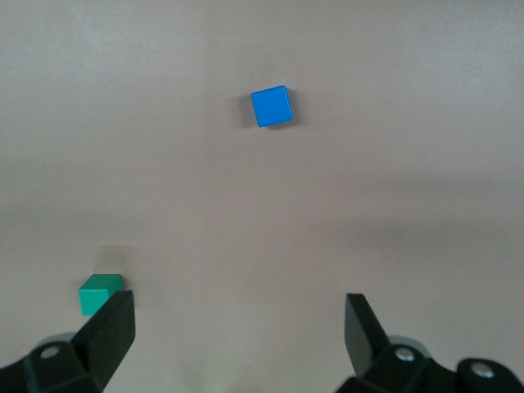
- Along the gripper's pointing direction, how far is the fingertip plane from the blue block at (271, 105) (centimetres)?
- 35.6 centimeters.
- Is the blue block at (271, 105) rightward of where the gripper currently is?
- Yes.
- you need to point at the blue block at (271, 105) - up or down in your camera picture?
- Up.
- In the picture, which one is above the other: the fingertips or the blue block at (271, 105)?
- The blue block at (271, 105).
